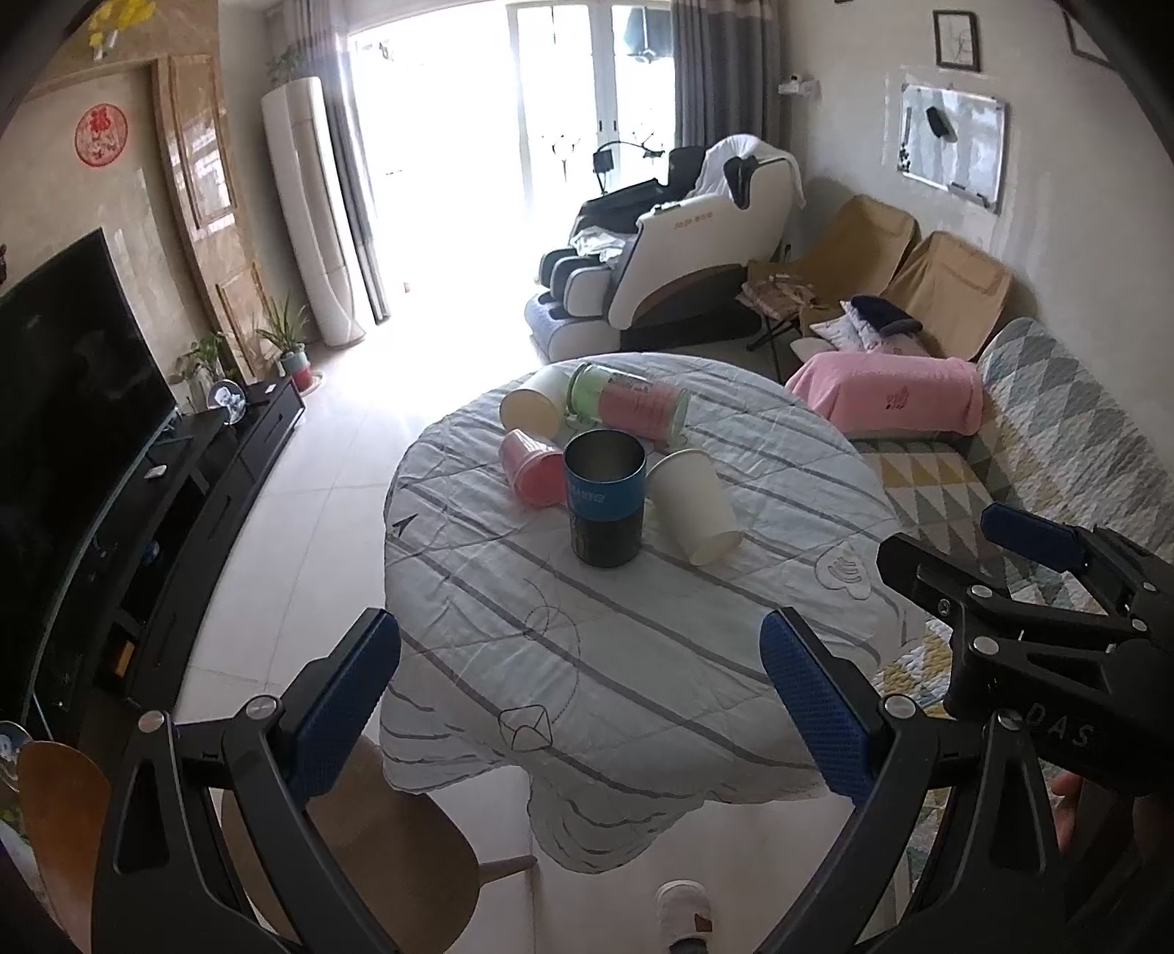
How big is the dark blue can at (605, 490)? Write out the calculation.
Actual size ≈ 12.0 cm
Opposite edges: (605, 429), (605, 567)
Size in the image = 567 - 429 = 138 px
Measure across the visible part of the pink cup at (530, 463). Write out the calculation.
Actual size ≈ 7.3 cm
Opposite edges: (528, 434), (535, 507)
Size in the image = √((535 - 528)² + (507 - 434)²) = 73 px
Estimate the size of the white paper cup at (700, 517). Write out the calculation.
Actual size ≈ 10.2 cm
Opposite edges: (668, 456), (721, 557)
Size in the image = √((721 - 668)² + (557 - 456)²) = 114 px
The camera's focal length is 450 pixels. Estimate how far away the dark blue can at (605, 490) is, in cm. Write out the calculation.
Depth = focal length × actual size / size in the image = 450 × 12.0 / 138 = 39.1 cm
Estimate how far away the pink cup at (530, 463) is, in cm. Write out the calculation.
Depth = focal length × actual size / size in the image = 450 × 7.3 / 73 = 45.0 cm
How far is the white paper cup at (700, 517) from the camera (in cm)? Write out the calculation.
Depth = focal length × actual size / size in the image = 450 × 10.2 / 114 = 40.3 cm
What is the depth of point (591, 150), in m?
2.277
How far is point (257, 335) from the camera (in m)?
1.841
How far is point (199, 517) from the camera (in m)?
1.149
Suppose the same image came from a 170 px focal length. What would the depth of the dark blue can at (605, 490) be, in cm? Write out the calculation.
Depth = focal length × actual size / size in the image = 170 × 12.0 / 138 = 14.8 cm
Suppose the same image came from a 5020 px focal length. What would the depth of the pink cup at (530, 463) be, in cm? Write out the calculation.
Depth = focal length × actual size / size in the image = 5020 × 7.3 / 73 = 502.0 cm
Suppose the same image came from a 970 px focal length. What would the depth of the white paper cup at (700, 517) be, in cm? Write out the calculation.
Depth = focal length × actual size / size in the image = 970 × 10.2 / 114 = 86.8 cm
